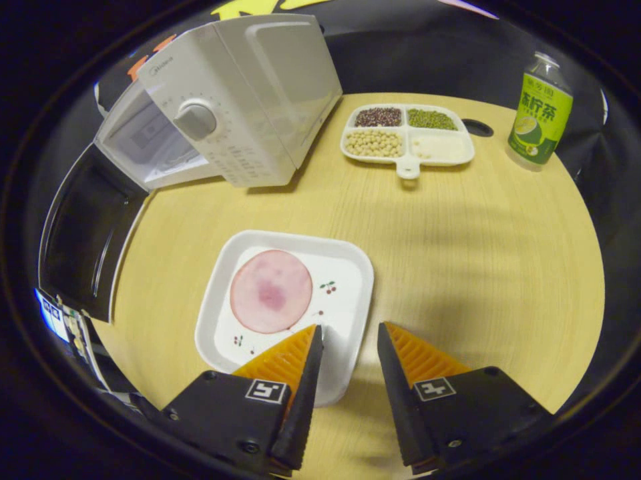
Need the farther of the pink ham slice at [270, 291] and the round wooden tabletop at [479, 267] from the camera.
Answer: The pink ham slice is the farther one.
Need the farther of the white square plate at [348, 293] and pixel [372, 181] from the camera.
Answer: Pixel [372, 181] is the farther one.
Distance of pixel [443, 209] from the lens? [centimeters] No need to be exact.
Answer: Maybe 16 cm.
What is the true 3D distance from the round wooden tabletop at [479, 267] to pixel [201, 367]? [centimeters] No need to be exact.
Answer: Roughly 28 cm in a straight line.
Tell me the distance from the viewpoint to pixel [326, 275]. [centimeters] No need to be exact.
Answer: Estimated at 17 cm.
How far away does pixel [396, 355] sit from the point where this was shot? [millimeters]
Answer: About 92 mm from the camera.
